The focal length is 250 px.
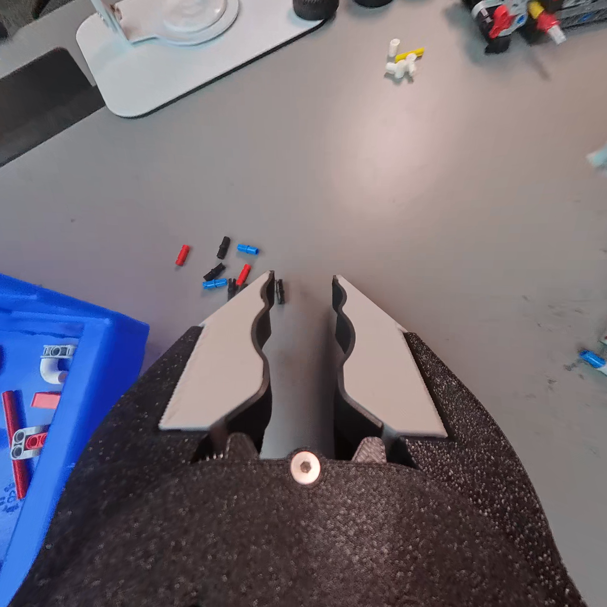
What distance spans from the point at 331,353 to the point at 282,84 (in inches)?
9.15

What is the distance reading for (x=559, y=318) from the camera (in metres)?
0.15

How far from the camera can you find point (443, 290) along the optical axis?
6.26 inches

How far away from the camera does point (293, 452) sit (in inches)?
5.54

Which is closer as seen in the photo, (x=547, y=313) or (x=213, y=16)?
(x=547, y=313)

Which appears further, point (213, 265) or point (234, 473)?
point (213, 265)

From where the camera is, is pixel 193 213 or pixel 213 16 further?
pixel 213 16

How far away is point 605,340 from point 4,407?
35.2 cm

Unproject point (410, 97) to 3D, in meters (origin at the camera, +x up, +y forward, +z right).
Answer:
(0.164, 0.203, 0.086)

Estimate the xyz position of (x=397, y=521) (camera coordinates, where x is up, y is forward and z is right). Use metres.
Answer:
(-0.038, 0.045, 0.016)

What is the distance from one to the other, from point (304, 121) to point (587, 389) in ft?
0.84

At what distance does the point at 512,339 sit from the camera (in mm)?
147

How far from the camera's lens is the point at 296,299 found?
16.6 cm

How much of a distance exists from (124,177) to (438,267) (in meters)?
0.25

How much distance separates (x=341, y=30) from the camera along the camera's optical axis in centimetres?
23.1

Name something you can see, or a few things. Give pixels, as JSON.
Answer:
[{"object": "black pin", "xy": [280, 291]}]

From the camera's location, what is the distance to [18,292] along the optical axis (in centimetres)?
9.1

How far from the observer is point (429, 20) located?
225 mm
